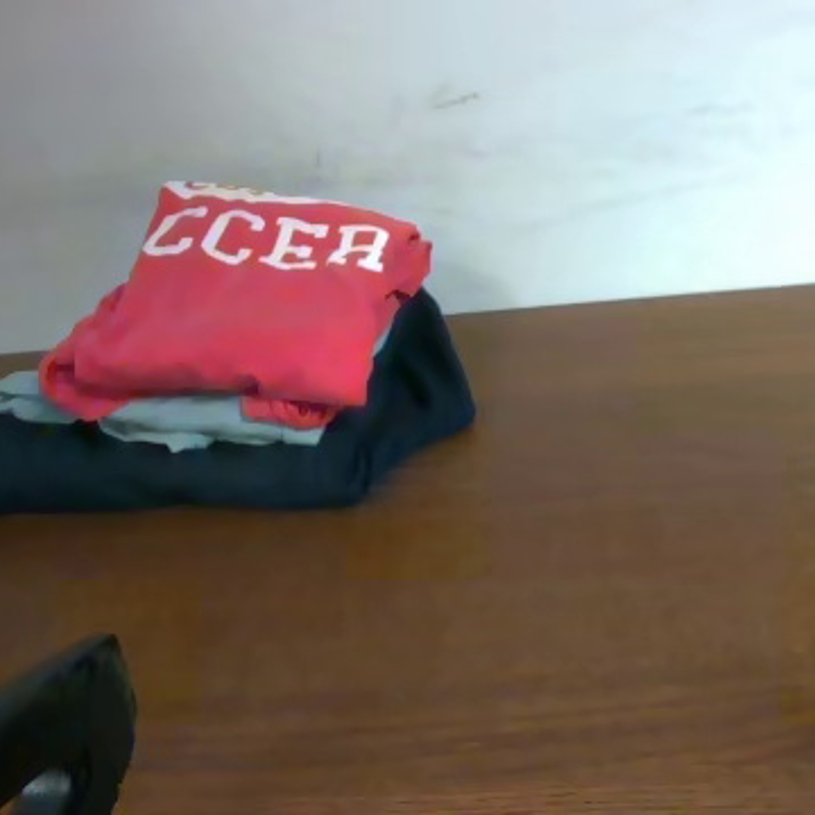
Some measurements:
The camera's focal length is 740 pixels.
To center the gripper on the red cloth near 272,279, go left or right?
left
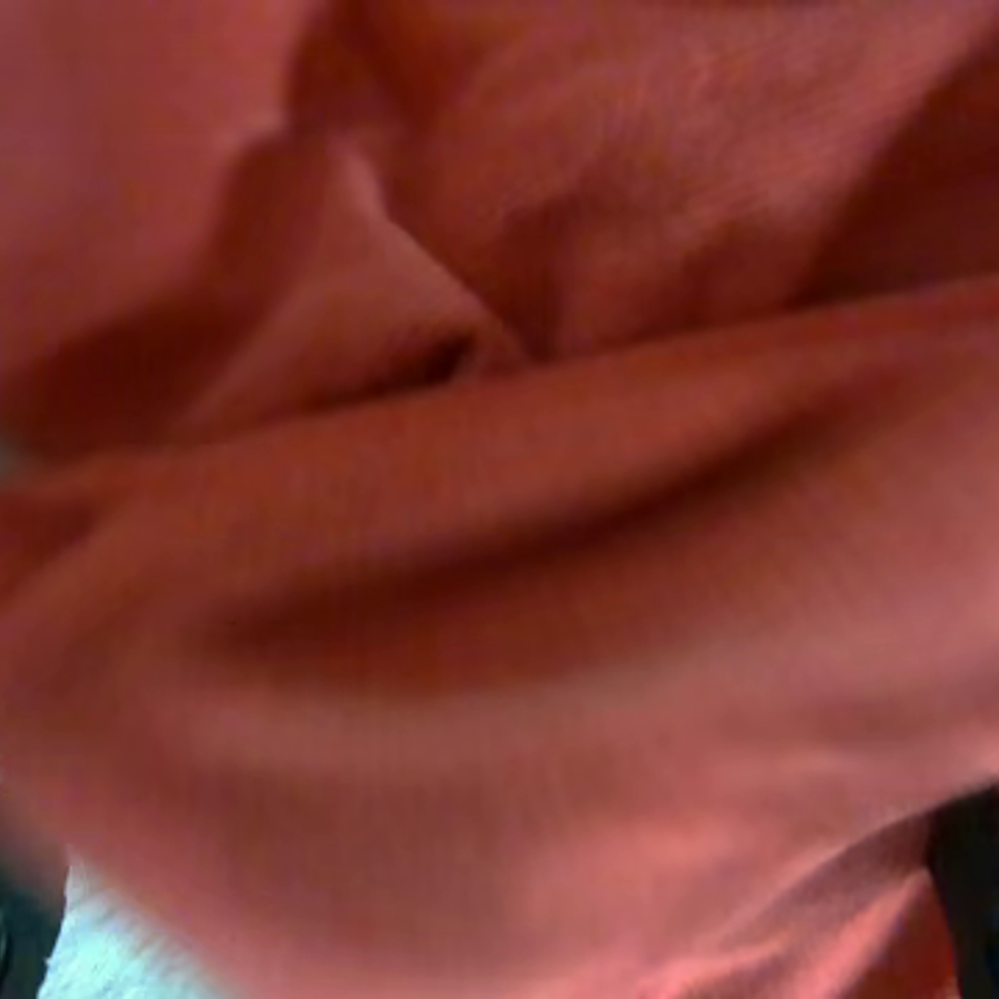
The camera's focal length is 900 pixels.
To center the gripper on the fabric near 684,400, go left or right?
right
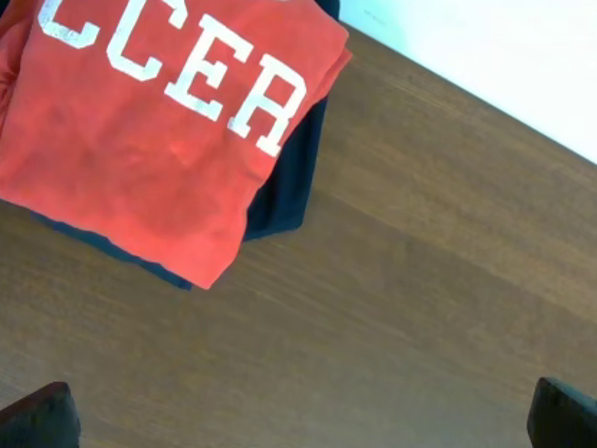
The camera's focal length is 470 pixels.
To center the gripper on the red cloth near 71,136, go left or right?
left
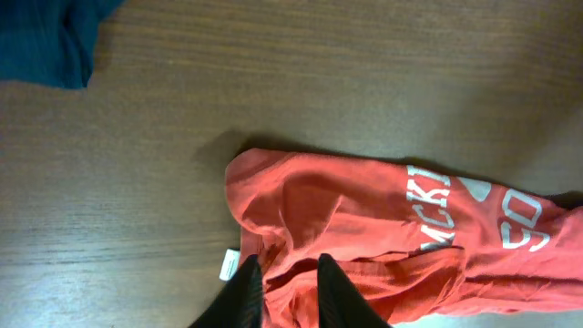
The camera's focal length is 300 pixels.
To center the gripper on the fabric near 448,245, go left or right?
right
